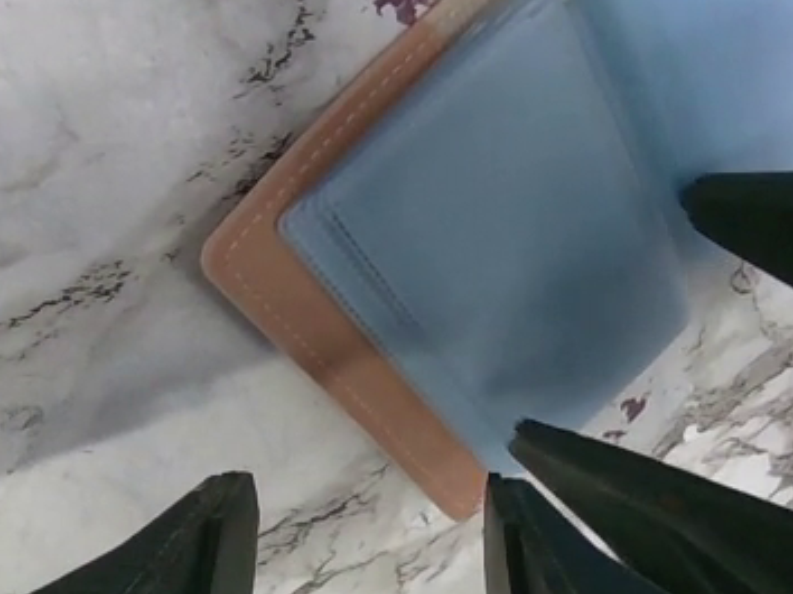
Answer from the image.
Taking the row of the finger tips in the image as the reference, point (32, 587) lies below it.
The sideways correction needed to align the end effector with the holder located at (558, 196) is 3.6 cm right.
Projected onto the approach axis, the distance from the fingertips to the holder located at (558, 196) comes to 5.9 cm.
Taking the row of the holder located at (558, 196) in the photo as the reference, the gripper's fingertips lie below it.
